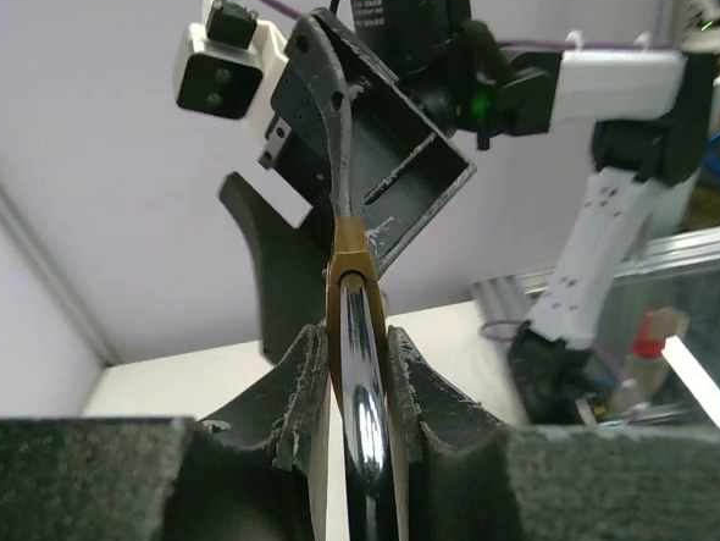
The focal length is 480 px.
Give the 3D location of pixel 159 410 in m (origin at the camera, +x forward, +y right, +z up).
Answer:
(0.785, -0.333, -0.233)

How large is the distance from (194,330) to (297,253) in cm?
72.1

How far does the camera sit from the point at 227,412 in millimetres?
81

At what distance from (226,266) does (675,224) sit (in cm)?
80.1

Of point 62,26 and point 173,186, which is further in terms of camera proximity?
point 173,186

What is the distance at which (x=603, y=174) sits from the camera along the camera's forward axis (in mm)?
493

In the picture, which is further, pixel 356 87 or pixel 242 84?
pixel 242 84

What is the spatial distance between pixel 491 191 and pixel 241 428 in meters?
0.77

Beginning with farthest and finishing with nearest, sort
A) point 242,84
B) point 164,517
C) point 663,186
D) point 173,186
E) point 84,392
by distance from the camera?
point 84,392
point 173,186
point 663,186
point 242,84
point 164,517

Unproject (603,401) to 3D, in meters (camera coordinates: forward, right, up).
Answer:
(0.620, 0.320, -0.171)

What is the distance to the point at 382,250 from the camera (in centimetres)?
18.1

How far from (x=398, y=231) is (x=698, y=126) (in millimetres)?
411

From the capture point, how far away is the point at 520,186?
2.571 feet

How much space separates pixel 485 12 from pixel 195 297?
0.66 metres

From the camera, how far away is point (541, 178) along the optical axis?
77.8cm

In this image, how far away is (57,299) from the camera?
851 millimetres

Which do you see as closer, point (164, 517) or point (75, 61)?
point (164, 517)

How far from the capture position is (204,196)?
77.3cm

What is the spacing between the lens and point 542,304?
0.55 metres

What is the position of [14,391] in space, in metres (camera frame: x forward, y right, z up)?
(0.731, -0.536, -0.187)

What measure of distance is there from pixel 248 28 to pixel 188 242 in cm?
61.6

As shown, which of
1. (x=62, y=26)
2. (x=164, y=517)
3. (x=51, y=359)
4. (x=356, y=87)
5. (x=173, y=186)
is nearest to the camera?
(x=164, y=517)

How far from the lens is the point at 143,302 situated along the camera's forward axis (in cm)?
88.6
